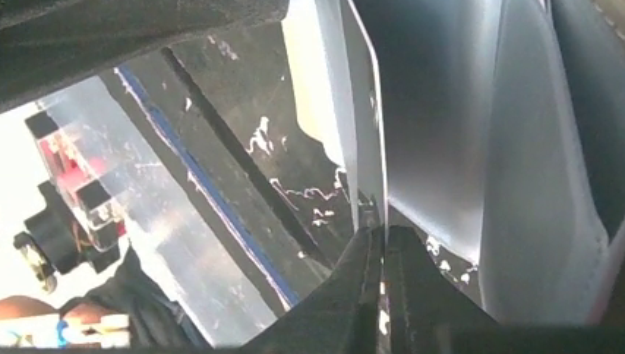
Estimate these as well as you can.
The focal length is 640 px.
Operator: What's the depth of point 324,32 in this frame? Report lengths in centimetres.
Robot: Maybe 15.9 centimetres.
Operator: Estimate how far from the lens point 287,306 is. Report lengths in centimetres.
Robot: 38.1 centimetres or so.
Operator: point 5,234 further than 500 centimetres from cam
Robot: no
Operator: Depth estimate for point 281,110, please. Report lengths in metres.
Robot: It's roughly 0.234 metres from the lens.
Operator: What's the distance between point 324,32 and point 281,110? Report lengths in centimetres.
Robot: Around 7.7 centimetres, point to point.
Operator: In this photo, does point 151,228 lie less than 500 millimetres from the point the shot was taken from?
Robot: no
